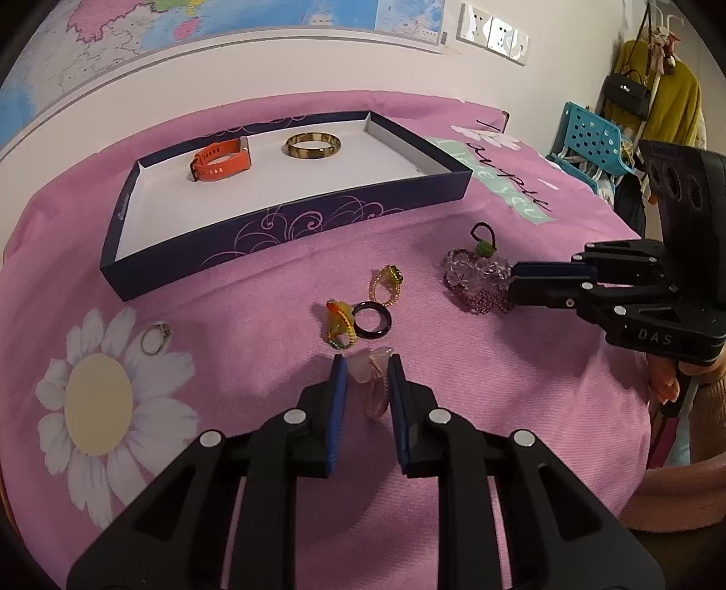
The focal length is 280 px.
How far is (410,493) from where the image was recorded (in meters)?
0.093

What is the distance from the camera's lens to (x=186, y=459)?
0.054 meters

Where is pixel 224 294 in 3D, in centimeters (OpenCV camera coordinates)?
(-8.1, 0.1, 14.8)

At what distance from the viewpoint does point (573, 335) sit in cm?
15.3

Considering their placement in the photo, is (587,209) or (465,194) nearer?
(465,194)

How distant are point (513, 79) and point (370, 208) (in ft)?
2.104

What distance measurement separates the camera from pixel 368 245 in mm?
187

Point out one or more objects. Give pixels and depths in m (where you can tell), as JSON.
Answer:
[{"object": "gold bangle", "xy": [313, 145]}, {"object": "orange watch", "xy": [221, 160]}, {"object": "green stone", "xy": [387, 284], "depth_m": 0.166}, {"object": "pink ring", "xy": [378, 379]}, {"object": "silver ring", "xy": [154, 338]}, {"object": "black ring", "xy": [372, 320]}]

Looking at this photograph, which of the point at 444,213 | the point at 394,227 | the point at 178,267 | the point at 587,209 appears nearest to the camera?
the point at 178,267

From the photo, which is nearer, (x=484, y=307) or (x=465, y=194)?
(x=484, y=307)

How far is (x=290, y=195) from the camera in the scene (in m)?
0.215

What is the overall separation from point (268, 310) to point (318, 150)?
0.188 metres

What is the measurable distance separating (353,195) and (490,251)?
0.107m

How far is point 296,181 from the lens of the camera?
23.0cm

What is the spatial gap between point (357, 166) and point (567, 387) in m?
0.259

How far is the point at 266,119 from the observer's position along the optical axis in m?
0.317

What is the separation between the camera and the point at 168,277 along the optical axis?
0.470 ft

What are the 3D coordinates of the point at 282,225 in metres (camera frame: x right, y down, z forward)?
(-0.052, -0.042, 0.167)
